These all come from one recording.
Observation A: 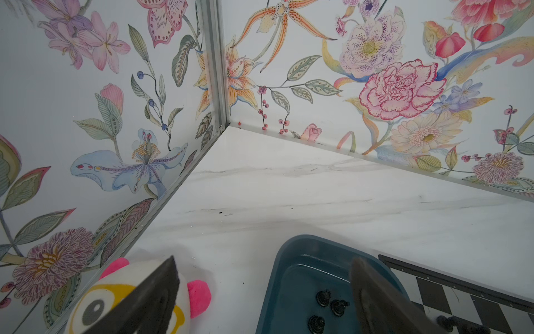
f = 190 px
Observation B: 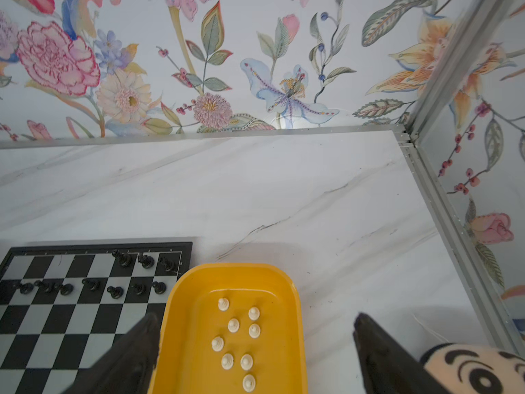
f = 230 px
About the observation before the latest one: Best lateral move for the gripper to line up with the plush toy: left.
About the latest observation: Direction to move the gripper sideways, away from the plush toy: left.
